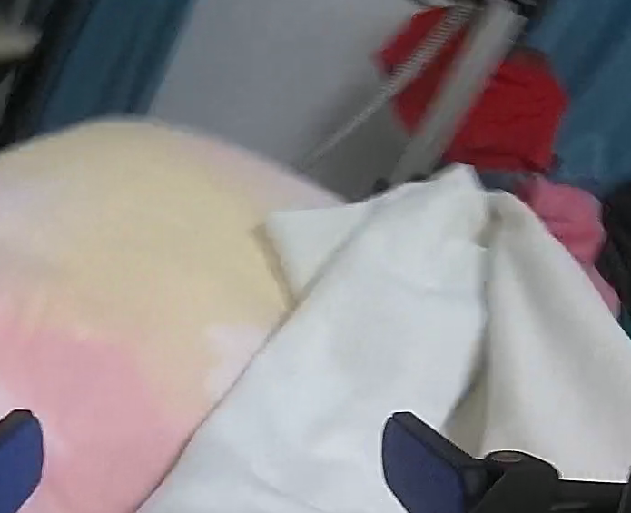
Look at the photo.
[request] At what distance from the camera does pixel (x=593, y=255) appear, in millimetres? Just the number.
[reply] 1493
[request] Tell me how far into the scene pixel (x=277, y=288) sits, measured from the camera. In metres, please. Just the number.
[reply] 0.551
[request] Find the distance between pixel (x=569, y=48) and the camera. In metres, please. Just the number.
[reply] 1.630
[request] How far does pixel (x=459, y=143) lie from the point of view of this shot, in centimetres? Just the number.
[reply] 147.9
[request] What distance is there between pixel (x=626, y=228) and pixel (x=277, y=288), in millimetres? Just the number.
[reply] 1325
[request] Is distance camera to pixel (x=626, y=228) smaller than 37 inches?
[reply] nope
